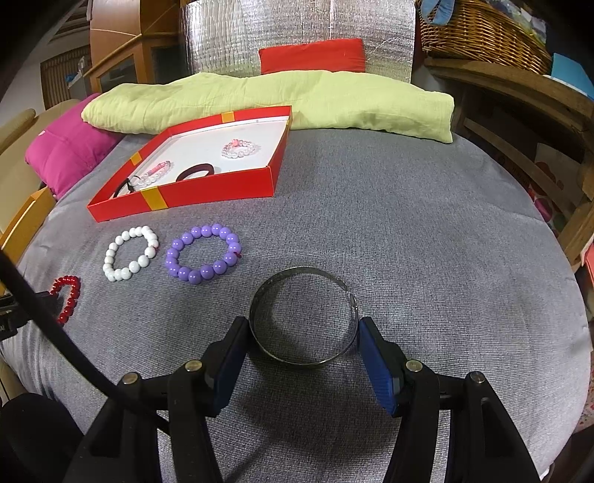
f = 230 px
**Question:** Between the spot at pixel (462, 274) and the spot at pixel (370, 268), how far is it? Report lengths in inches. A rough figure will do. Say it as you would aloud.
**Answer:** Three inches

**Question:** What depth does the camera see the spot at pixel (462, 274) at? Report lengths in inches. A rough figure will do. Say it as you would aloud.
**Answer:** Six inches

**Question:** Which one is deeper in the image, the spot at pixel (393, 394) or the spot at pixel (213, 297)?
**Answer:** The spot at pixel (213, 297)

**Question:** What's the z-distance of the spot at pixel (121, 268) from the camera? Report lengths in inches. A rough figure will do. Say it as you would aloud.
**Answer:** Six inches

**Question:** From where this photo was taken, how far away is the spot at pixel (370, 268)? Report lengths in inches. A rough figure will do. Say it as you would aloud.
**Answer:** Six inches

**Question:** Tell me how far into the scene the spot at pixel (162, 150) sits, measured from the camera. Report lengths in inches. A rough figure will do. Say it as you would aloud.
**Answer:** Thirteen inches

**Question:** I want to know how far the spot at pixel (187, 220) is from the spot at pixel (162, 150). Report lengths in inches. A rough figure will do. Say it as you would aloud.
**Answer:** Ten inches

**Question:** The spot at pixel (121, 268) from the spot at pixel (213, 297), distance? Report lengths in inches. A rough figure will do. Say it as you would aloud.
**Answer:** Four inches

